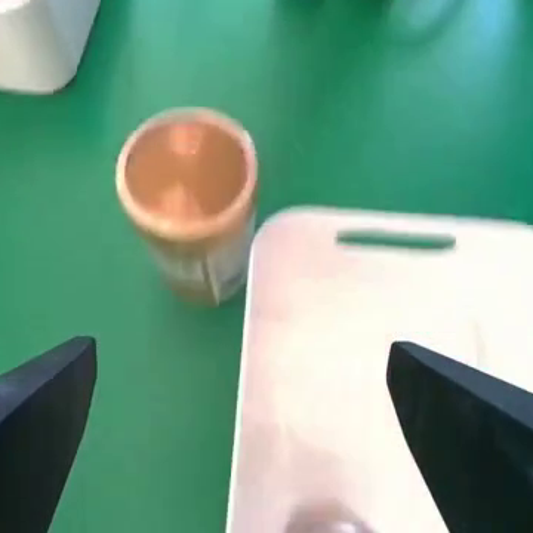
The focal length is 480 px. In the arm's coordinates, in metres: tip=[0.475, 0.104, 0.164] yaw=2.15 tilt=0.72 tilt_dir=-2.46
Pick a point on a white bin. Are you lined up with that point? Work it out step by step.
White bin: pixel (3, 40)
Spot straight below the gripper: (246, 415)
Offset right in the picture ≈ -0.150 m
Offset up in the picture ≈ 0.232 m
Picture right, in the arm's axes = (cos(yaw), sin(yaw)) = (cos(2.15), sin(2.15)) = (-0.547, 0.837)
Picture up, in the arm's axes = (-sin(yaw), cos(yaw)) = (-0.837, -0.547)
Move = offset right * picture right + offset up * picture up = -0.150 * (-0.547, 0.837) + 0.232 * (-0.837, -0.547) = (-0.112, -0.252) m
New position = tip + move = (0.475, 0.104) + (-0.112, -0.252) = (0.363, -0.148) m
Distance to move = sqrt((-0.112)^2 + (-0.252)^2) = 0.276 m
Lined up (within 0.02 m)? 0.276 >= 0.02, so no
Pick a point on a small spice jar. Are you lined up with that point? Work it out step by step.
Small spice jar: pixel (184, 200)
Spot straight below the gripper: (246, 415)
Offset right in the picture ≈ -0.024 m
Offset up in the picture ≈ 0.085 m
Picture right, in the arm's axes = (cos(yaw), sin(yaw)) = (cos(2.15), sin(2.15)) = (-0.547, 0.837)
Picture up, in the arm's axes = (-sin(yaw), cos(yaw)) = (-0.837, -0.547)
Move = offset right * picture right + offset up * picture up = -0.024 * (-0.547, 0.837) + 0.085 * (-0.837, -0.547) = (-0.058, -0.067) m
New position = tip + move = (0.475, 0.104) + (-0.058, -0.067) = (0.417, 0.037) m
Distance to move = sqrt((-0.058)^2 + (-0.067)^2) = 0.089 m
Lined up (within 0.02 m)? 0.089 >= 0.02, so no
